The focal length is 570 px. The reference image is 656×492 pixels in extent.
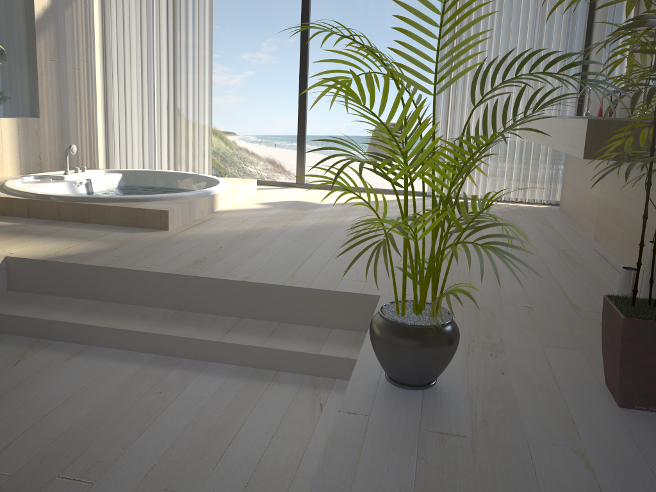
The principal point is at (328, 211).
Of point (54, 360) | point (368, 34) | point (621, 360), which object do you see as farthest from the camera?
point (368, 34)

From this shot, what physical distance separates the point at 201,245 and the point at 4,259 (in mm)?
952

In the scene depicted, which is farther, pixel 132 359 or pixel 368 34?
pixel 368 34

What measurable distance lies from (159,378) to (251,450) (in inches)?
23.6

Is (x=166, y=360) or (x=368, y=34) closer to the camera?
(x=166, y=360)

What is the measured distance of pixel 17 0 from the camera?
459 cm

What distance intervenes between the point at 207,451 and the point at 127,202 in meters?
2.26

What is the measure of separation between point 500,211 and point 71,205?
127 inches

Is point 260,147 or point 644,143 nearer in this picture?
point 644,143

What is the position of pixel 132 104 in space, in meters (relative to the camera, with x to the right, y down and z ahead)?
(-1.92, -1.06, 5.57)

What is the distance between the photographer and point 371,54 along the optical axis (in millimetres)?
1640

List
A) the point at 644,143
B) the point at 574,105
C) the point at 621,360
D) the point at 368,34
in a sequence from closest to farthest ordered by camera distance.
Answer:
the point at 621,360, the point at 644,143, the point at 574,105, the point at 368,34

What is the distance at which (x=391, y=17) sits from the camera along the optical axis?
14897 millimetres

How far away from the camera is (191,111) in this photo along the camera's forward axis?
552 centimetres

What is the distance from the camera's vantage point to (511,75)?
4.84m

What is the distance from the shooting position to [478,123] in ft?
5.29

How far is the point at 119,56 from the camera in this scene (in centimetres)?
554

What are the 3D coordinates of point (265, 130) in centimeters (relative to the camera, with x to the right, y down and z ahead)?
(-169, -221, 1534)

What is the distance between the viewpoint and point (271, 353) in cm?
225

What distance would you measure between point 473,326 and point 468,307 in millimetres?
213

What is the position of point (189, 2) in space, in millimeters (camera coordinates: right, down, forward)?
(-1293, -1964, 5312)

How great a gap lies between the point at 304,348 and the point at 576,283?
1.37 metres

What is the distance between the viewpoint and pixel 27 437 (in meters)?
1.75
